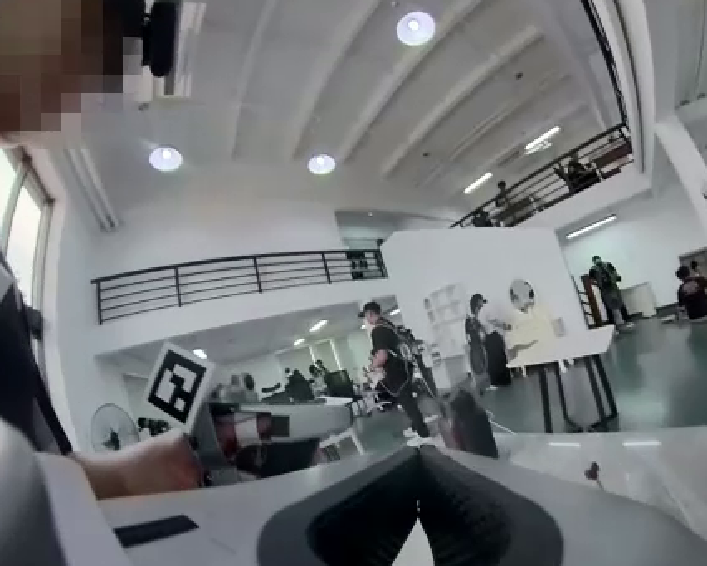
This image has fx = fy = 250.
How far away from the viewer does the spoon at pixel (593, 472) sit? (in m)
Around 0.18 m.
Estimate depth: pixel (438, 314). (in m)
Around 4.70 m.
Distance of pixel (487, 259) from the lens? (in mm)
Around 3826 mm.
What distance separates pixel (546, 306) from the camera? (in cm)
Around 297 cm.
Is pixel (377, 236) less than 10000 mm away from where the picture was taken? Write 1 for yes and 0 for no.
1
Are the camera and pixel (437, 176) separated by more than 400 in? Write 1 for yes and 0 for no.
0
